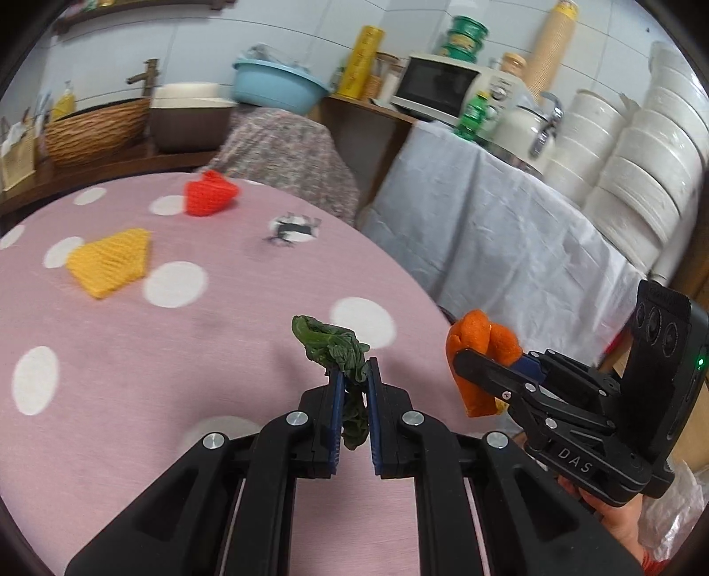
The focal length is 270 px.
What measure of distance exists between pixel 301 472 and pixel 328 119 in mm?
1370

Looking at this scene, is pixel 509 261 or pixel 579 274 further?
pixel 509 261

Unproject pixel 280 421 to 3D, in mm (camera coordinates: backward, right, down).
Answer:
(-77, -24, 39)

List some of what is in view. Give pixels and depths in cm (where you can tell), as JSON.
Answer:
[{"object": "peel", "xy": [480, 336], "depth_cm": 14.7}, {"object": "wilted green leaf", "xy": [335, 345], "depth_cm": 11.7}, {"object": "pink dotted tablecloth", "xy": [133, 345], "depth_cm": 16.9}, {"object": "crumpled black-and-white wrapper", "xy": [292, 230], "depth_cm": 37.1}, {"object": "yellow knitted cloth", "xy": [111, 261]}]

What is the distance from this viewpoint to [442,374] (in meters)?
0.263

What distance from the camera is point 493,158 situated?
1.743 ft

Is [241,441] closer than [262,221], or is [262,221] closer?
[241,441]

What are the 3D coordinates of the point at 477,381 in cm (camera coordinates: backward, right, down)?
(-14.1, 7.0, 4.8)

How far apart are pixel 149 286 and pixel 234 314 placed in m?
0.100

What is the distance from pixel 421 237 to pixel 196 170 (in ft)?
2.047

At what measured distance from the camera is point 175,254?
0.261 m

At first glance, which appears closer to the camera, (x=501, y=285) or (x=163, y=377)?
(x=163, y=377)

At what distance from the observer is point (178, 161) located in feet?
1.668

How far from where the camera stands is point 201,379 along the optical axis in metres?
0.177

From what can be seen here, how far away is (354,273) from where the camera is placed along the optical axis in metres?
0.343

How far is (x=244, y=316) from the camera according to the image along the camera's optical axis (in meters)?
0.237

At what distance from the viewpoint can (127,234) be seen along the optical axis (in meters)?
0.220

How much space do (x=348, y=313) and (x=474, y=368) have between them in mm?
165
